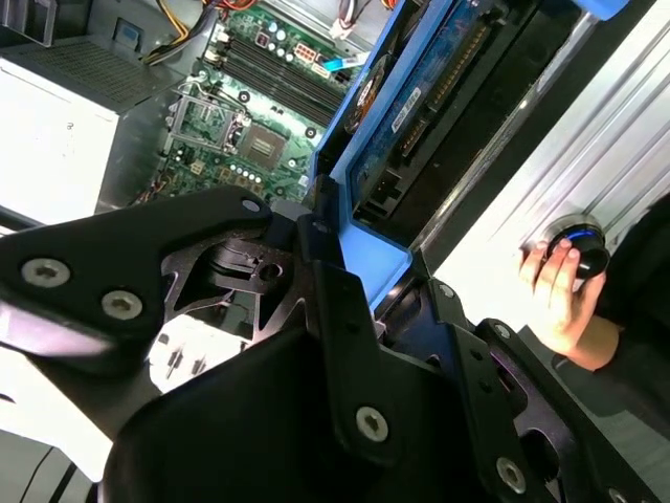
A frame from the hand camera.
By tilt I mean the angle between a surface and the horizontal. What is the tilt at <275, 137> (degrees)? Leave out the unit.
3

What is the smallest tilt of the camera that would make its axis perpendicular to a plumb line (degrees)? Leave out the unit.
58

